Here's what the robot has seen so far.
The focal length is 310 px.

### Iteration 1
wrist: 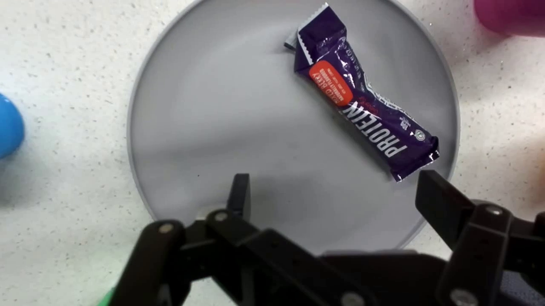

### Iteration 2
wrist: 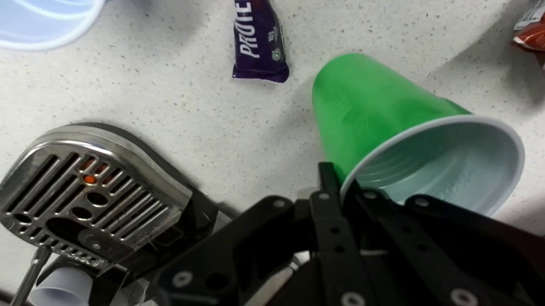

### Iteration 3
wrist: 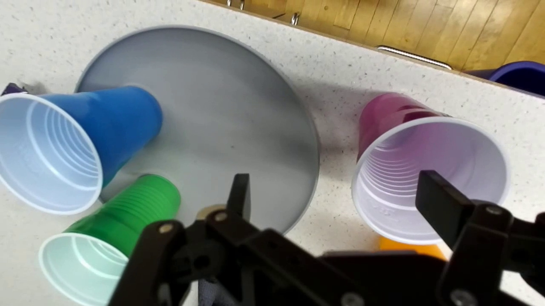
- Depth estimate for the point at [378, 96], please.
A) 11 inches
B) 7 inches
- A) 11 inches
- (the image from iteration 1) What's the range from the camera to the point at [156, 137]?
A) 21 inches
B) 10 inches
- B) 10 inches
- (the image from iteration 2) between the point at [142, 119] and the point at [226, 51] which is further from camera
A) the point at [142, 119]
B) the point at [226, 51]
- A) the point at [142, 119]
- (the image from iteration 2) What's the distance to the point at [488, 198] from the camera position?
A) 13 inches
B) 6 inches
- B) 6 inches
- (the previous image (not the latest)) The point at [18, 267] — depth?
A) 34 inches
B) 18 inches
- B) 18 inches
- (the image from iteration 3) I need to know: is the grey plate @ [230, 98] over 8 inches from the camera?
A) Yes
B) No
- A) Yes
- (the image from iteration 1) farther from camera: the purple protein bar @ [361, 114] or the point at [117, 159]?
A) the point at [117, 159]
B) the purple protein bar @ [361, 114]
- A) the point at [117, 159]
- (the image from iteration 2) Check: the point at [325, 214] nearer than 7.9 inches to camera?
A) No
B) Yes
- B) Yes
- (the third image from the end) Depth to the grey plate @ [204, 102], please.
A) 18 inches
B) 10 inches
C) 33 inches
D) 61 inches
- B) 10 inches
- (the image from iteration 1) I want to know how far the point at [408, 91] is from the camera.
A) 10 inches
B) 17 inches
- A) 10 inches
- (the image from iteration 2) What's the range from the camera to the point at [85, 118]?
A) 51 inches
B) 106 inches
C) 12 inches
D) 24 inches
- C) 12 inches
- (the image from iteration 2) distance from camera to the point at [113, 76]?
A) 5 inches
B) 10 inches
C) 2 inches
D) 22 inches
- B) 10 inches
